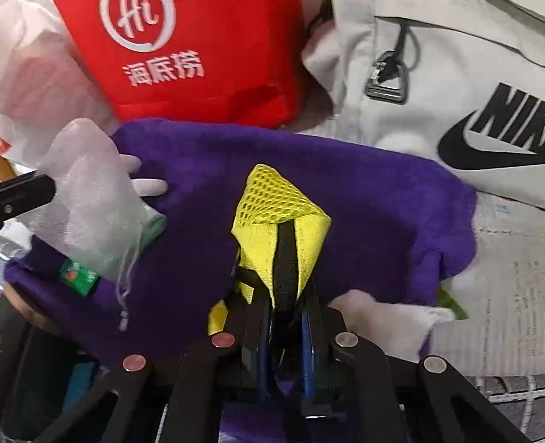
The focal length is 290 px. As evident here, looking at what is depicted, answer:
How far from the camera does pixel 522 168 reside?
156mm

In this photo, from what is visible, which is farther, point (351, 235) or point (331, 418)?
point (351, 235)

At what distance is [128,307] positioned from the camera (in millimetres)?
200

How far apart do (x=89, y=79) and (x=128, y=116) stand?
3.48 inches

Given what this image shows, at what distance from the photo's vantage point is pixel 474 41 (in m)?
0.128

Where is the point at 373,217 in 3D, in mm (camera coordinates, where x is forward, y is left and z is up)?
(202, -74, 2)

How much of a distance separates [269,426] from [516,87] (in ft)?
0.868

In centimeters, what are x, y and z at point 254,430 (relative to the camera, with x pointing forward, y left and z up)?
(12.2, 1.1, -11.0)

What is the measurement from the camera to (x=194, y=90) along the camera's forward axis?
0.246m

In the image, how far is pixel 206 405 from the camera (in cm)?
5.4

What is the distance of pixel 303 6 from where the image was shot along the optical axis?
9.47 inches

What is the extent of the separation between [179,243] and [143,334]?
0.079 metres

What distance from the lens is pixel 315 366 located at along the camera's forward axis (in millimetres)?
69

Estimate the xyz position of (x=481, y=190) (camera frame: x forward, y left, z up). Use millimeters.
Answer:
(191, -173, 24)

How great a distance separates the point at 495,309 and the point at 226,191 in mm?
236

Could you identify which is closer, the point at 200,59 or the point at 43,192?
the point at 43,192

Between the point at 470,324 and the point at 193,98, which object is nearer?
the point at 470,324

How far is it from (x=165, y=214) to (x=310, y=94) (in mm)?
195

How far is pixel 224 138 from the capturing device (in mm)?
249

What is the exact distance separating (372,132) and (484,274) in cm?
13.9

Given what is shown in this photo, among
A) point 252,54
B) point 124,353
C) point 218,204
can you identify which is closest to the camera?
point 124,353

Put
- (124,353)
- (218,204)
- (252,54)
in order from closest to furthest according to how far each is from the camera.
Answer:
(124,353), (252,54), (218,204)

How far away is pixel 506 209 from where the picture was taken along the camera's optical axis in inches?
7.40
